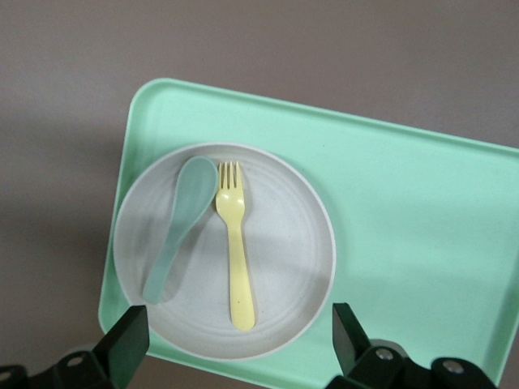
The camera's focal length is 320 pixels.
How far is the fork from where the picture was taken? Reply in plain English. 28.4 cm or so.
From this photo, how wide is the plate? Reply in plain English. Probably around 20.2 cm.
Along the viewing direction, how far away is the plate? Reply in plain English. 29.6 cm.
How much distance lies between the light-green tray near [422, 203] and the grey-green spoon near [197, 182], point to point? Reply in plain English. Straight line: 20.4 cm.
